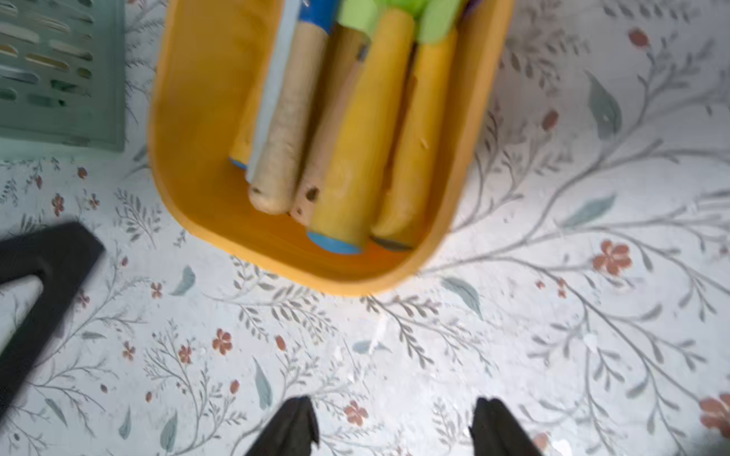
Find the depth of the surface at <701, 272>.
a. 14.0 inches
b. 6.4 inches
b
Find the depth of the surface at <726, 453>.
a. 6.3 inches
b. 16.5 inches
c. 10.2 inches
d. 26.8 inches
a
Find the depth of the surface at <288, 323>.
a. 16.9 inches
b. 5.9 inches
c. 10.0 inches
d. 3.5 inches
c
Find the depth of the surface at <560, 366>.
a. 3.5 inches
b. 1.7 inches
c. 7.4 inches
c
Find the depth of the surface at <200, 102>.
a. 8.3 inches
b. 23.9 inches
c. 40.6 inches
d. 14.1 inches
a
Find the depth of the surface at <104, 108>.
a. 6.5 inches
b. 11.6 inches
b
